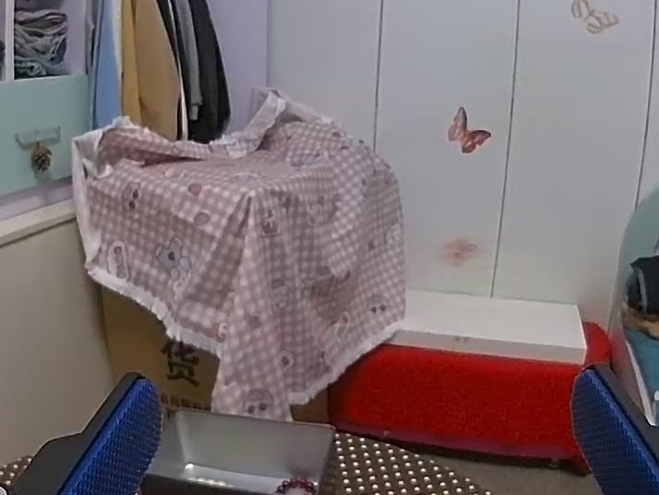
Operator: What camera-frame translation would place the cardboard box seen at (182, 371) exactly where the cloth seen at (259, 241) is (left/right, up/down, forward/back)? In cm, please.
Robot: 21 centimeters to the right / 30 centimeters up / 17 centimeters back
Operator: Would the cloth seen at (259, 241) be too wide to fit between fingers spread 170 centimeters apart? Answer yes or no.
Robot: no
